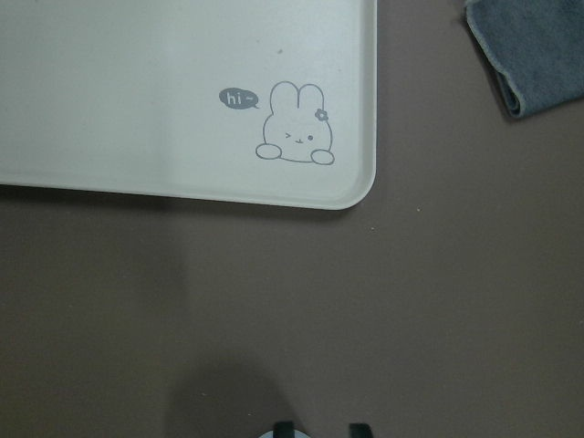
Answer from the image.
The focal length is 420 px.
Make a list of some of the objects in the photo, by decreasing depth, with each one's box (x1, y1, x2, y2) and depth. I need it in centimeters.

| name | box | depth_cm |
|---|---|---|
| blue-gray cloth | [466, 0, 584, 118] | 37.1 |
| white tray | [0, 0, 377, 209] | 31.3 |

